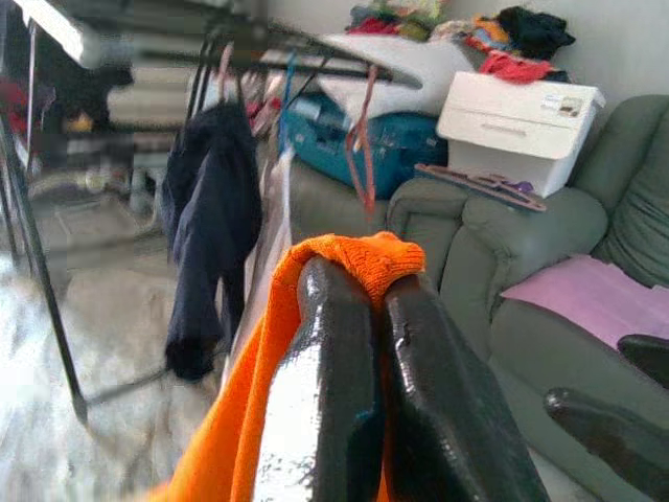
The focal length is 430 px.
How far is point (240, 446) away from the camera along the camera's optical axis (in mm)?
98

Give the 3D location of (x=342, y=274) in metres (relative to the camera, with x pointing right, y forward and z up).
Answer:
(0.001, 0.081, -0.005)

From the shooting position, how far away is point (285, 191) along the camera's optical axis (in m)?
0.590

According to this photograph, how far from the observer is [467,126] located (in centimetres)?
119.0

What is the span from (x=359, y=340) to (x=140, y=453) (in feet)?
3.442

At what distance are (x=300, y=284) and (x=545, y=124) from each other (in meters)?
1.178

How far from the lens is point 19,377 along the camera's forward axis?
103.1 cm

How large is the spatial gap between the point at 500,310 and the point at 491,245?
0.509ft

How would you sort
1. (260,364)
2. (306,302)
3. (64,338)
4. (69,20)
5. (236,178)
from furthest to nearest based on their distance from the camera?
(64,338)
(236,178)
(69,20)
(260,364)
(306,302)

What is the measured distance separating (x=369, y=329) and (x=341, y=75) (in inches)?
26.37

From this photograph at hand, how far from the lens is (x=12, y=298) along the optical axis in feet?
4.108

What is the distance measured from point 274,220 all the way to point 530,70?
0.888 metres

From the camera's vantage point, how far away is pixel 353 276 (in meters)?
0.081

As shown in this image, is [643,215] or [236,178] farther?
[643,215]

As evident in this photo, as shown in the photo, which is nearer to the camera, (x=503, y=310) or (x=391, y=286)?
(x=391, y=286)

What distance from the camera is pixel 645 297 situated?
3.275 feet

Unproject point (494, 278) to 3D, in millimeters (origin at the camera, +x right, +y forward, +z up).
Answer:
(381, 1026, -68)

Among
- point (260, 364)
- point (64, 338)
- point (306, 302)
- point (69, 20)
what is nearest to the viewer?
point (306, 302)

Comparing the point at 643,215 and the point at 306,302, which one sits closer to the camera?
the point at 306,302

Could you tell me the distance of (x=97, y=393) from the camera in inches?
40.23

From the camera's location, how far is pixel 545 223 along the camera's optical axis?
1.026 metres

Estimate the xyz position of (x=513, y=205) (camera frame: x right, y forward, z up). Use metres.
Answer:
(0.429, 1.030, 0.110)

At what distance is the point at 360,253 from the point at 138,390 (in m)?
1.141
